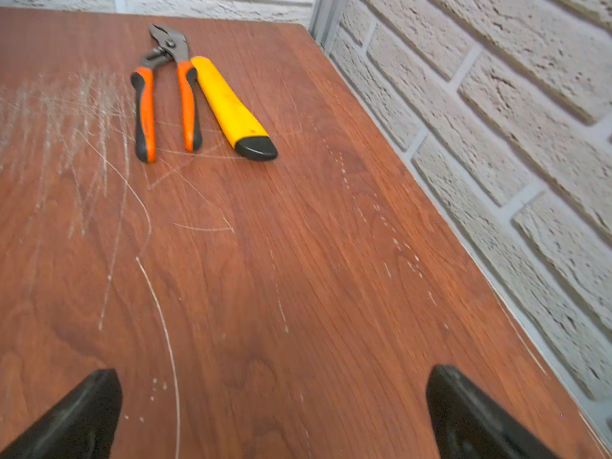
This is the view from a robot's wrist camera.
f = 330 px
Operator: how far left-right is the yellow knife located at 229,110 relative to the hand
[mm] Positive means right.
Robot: -49
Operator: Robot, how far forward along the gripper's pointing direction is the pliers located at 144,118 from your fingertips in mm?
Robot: 199
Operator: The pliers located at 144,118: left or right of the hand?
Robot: left
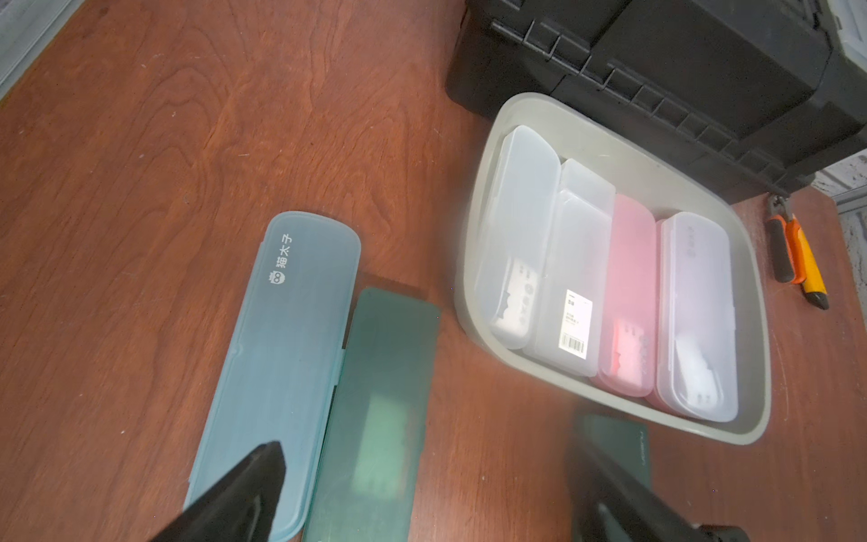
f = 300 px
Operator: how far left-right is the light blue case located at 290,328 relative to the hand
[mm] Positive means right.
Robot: -101
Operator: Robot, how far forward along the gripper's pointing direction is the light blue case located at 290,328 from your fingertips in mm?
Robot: 123
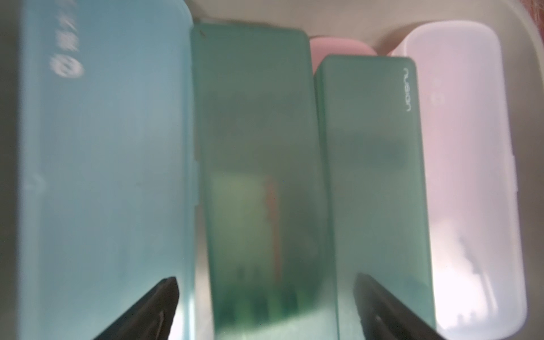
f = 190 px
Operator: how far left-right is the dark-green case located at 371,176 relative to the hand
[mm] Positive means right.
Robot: +65
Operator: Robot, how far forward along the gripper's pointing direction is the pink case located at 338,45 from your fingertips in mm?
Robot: 120
